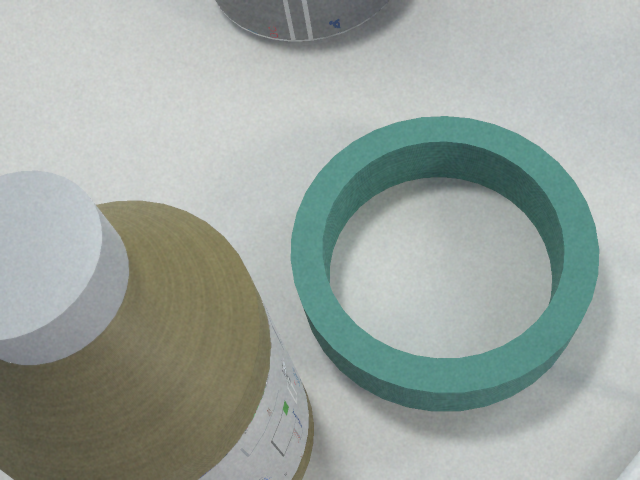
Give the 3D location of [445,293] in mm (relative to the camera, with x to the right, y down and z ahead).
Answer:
(43, 18, 262)

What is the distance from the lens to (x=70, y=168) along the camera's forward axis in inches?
11.85

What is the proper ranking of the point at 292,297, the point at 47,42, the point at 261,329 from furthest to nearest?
the point at 47,42, the point at 292,297, the point at 261,329

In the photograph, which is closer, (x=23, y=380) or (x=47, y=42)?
(x=23, y=380)

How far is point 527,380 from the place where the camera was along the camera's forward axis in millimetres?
234

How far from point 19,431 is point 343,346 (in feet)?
0.361

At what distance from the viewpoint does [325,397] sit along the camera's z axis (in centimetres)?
25.1

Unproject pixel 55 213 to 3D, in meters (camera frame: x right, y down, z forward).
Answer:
(-0.043, -0.004, 0.125)

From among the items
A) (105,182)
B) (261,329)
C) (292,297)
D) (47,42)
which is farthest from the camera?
(47,42)

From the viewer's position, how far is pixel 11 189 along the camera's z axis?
0.128 m

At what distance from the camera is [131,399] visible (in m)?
0.139

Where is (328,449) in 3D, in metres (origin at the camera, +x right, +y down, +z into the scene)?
(0.003, 0.066, 0.243)

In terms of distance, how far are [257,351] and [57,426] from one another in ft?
0.133

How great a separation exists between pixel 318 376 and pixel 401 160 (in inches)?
3.14

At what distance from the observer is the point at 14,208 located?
12.7 centimetres

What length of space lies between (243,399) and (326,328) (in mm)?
83

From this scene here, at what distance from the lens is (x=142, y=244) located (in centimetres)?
14.5

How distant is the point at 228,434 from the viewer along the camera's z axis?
0.155 meters

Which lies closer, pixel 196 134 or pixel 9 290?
pixel 9 290

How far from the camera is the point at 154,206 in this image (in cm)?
16.9

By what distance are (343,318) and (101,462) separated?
106 mm

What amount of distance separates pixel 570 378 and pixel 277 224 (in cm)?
11.3
